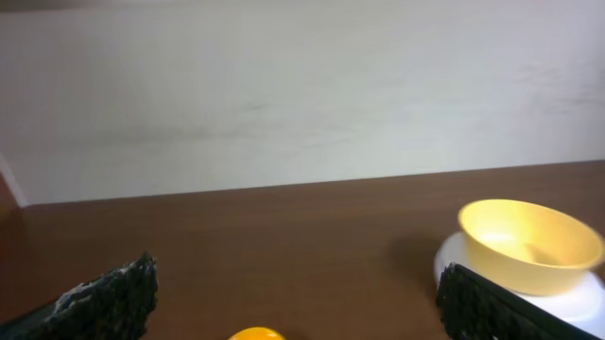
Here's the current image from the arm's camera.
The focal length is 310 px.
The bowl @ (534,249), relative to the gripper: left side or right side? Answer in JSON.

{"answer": "right"}

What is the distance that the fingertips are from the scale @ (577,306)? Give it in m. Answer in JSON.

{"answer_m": 0.324}

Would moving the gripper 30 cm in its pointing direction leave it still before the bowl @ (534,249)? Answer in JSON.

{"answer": false}

